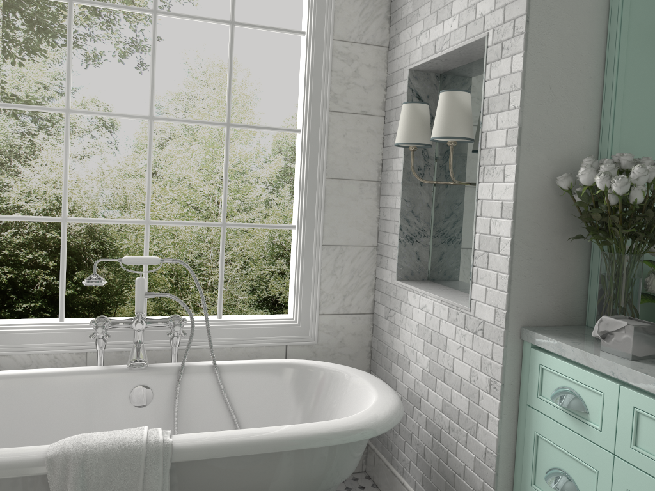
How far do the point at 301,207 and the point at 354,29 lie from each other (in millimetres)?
1014

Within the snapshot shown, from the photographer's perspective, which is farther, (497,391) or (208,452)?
(497,391)

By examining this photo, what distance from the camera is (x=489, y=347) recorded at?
2.16m

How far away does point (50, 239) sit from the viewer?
733 centimetres

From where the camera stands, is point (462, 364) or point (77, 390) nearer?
point (462, 364)

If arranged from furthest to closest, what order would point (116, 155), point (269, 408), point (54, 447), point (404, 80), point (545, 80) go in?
point (116, 155), point (404, 80), point (269, 408), point (545, 80), point (54, 447)

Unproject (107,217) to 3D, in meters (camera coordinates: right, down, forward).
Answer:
(-2.92, -0.05, 7.52)

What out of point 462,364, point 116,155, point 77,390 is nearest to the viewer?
point 462,364

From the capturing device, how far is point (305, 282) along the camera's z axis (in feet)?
10.1

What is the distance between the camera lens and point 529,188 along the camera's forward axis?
2.06 meters

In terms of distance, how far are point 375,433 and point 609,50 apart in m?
1.67

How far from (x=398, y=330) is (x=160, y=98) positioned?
5840 millimetres

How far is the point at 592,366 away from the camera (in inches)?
69.2

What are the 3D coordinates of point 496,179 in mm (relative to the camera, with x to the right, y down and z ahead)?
(640, -161, 2153)

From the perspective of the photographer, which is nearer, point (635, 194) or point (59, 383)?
point (635, 194)

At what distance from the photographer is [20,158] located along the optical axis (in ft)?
23.5

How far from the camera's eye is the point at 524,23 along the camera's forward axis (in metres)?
2.02

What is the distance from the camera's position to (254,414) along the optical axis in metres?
2.71

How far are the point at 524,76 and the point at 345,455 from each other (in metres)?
1.55

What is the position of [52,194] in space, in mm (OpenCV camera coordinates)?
(-3547, -356, 7301)

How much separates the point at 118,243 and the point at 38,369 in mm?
5327

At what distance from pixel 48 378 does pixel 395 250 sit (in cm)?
173

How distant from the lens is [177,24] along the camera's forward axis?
7.65 m
